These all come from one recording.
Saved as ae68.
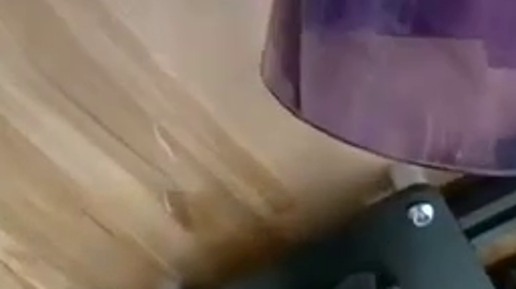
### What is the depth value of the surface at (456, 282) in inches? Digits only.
9.4

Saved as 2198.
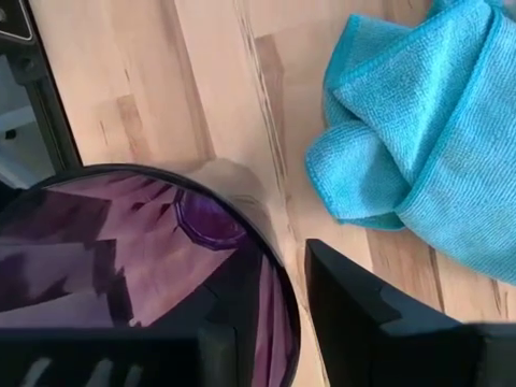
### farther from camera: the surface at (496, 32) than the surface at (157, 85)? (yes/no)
no

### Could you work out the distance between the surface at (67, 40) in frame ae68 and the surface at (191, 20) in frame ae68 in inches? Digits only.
1.5

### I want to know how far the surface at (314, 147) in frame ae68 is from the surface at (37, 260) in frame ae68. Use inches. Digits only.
4.4

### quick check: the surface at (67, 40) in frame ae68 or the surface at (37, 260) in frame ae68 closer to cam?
surface at (67, 40) in frame ae68

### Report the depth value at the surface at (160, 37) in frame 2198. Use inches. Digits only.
9.1

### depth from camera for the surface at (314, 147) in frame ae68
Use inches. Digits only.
9.2

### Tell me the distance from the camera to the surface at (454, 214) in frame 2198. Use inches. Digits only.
8.1

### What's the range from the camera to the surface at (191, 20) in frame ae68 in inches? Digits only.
8.1

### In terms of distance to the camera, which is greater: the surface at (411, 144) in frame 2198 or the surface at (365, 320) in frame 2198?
surface at (411, 144) in frame 2198

